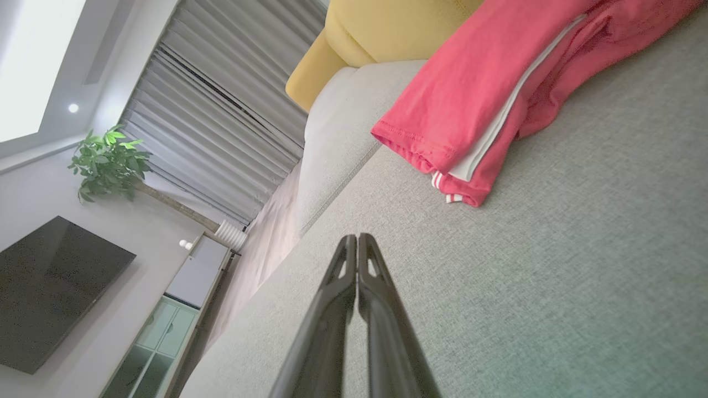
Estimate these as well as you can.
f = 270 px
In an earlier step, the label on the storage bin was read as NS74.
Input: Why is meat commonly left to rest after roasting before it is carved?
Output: Resting allows the juices to redistribute, so that less liquid is lost when the meat is carved.
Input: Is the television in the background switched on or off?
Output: It appears switched off.
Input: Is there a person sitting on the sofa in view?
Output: No, there is not.
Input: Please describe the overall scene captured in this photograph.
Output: The photograph shows a tilted view of a living room, taken from just above a grey upholstered surface with a red garment with white stripes lying on it. Two dark gripper fingers extend into the view from the bottom edge. In the background are a yellow cushioned section, grey curtains, a leafy plant, a low cabinet and a wall-mounted television.
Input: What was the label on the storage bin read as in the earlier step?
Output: The label on the storage bin was read as NS74.
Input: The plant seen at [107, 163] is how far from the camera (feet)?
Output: 8.6 feet
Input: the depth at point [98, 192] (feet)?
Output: 9.0 feet
